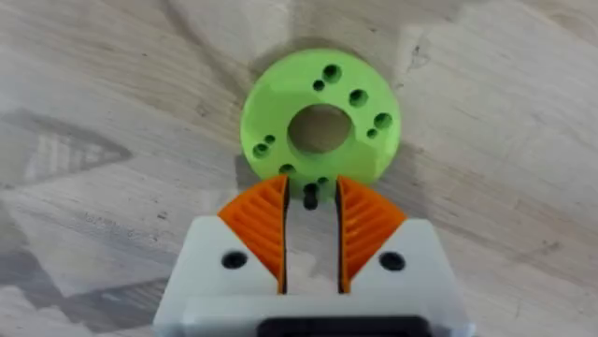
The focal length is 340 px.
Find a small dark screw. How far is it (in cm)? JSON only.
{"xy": [310, 195], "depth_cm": 21.2}
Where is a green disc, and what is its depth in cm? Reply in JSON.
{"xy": [320, 128], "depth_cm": 20.7}
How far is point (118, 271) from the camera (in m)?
0.256
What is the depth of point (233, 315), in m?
0.092
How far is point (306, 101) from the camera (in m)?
0.198
